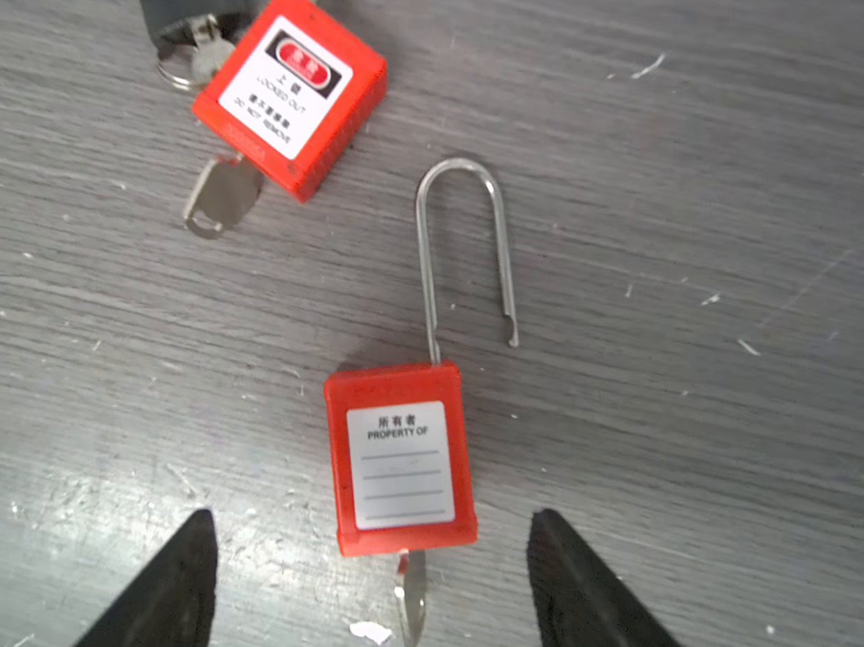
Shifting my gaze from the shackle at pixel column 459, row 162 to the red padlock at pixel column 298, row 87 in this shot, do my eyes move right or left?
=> left
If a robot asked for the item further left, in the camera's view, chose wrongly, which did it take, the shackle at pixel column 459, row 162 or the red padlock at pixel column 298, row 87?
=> the shackle
